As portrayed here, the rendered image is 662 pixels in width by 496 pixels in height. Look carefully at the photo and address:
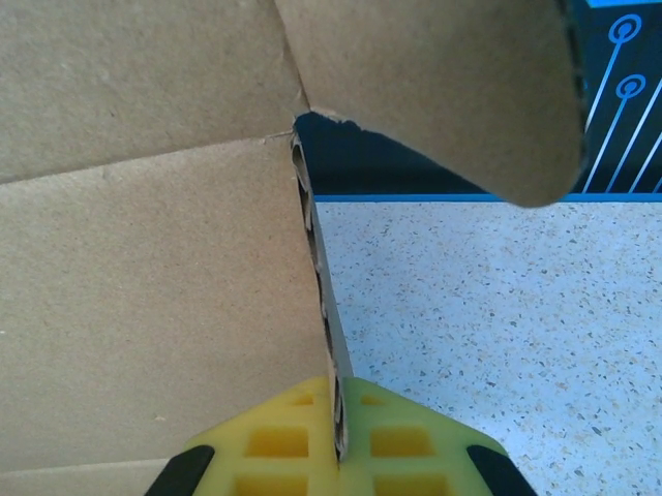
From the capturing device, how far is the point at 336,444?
0.203 ft

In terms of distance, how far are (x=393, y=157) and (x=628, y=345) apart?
21.8 cm

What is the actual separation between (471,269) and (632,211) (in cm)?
14.3

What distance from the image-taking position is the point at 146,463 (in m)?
0.191

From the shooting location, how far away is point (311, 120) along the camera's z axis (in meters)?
0.333

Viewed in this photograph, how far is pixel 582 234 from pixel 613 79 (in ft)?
0.363

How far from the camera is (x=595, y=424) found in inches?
8.75

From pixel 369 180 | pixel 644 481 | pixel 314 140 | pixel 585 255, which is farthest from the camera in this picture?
pixel 369 180

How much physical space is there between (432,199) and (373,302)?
0.395 feet

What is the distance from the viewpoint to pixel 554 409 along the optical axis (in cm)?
23.0

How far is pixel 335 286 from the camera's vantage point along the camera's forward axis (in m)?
0.305

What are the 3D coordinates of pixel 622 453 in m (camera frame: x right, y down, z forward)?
(0.153, 0.106, 0.212)

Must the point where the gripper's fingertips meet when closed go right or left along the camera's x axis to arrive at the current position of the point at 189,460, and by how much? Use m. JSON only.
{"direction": "left", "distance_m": 0.023}

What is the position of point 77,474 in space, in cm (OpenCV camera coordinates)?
(-12.4, 10.8, 19.4)

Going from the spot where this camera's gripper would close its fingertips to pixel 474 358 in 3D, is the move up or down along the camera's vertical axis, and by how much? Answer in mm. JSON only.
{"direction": "down", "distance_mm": 33}

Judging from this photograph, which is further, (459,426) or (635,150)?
(635,150)

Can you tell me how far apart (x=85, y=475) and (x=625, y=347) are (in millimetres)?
309

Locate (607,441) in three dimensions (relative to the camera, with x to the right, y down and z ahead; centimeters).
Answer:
(14.8, 10.2, 21.6)

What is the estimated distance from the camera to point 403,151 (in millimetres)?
345

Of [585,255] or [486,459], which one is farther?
[585,255]

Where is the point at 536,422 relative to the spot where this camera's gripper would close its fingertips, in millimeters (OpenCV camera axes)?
(114, 62, 134)

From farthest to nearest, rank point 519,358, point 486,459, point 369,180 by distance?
1. point 369,180
2. point 519,358
3. point 486,459

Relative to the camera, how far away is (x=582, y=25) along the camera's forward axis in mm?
256

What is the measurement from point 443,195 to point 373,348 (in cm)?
16.2

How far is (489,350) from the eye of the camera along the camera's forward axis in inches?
10.14

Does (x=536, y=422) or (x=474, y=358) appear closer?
(x=536, y=422)

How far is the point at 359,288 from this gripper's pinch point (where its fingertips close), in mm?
209
